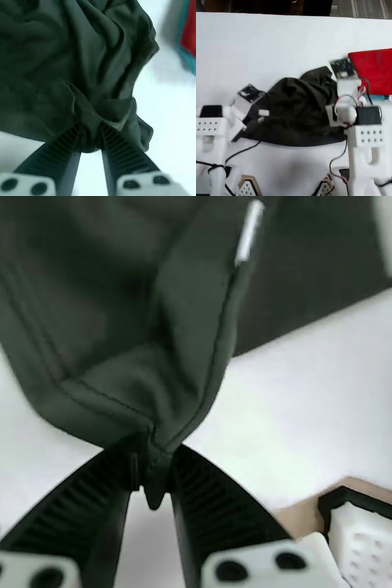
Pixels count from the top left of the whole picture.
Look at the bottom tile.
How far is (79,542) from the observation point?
0.267 feet

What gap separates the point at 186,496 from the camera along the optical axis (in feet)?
0.34

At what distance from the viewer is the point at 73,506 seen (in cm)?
9.2

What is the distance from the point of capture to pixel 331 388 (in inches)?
6.49

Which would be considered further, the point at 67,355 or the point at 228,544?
the point at 67,355

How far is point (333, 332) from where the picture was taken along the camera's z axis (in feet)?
0.51

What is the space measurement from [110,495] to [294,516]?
0.12 meters

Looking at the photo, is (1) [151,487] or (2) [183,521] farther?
(1) [151,487]

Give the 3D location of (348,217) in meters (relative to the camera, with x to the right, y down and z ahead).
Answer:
(0.055, -0.063, 0.138)

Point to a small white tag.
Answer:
(247, 233)

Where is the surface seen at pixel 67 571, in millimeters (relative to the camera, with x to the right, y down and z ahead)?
(-24, 34, 69)

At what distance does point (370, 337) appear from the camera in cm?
15.7

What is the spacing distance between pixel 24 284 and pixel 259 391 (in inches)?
4.21

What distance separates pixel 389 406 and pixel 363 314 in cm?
4.4

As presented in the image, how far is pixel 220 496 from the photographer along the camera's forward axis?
3.98 inches

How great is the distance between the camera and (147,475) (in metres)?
0.12

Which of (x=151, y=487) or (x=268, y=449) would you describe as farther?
(x=268, y=449)
